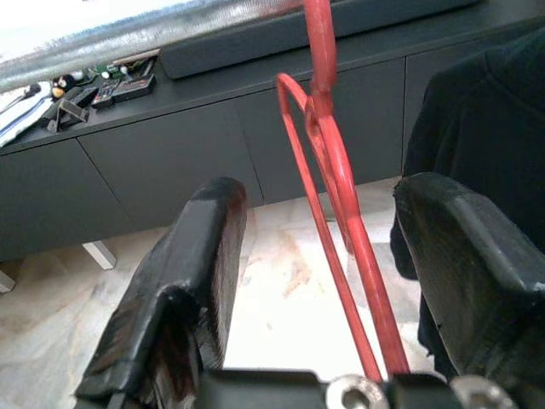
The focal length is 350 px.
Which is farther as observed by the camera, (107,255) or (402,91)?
(107,255)

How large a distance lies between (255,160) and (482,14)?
639 millimetres

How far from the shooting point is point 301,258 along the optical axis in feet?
3.666

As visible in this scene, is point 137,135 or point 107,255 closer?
point 137,135

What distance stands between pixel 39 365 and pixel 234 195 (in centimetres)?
123.9

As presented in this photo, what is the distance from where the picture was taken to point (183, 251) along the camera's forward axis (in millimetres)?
62

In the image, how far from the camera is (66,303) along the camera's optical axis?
117.2cm

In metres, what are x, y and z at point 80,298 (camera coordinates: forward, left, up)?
(1.177, 0.670, -0.345)

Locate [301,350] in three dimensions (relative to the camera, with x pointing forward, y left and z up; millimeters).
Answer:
(868, -69, -385)

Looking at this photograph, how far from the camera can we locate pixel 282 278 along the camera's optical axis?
1072mm

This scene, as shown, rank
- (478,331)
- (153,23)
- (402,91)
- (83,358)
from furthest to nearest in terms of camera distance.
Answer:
(83,358), (402,91), (153,23), (478,331)

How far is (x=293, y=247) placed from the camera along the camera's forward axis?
3.824 feet

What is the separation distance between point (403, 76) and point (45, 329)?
1289 millimetres

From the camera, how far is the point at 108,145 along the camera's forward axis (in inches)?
31.91

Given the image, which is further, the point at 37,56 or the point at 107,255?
the point at 107,255

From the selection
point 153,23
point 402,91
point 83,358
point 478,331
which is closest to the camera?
point 478,331

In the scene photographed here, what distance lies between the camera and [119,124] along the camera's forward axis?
2.607ft

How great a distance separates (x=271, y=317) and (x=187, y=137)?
1.776 feet

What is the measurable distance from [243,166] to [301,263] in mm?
411

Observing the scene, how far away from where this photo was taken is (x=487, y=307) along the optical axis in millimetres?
61

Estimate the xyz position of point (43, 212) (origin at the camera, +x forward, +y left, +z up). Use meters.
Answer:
(0.902, 0.613, -0.036)

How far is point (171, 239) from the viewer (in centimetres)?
6.5

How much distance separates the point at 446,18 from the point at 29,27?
95.8 cm
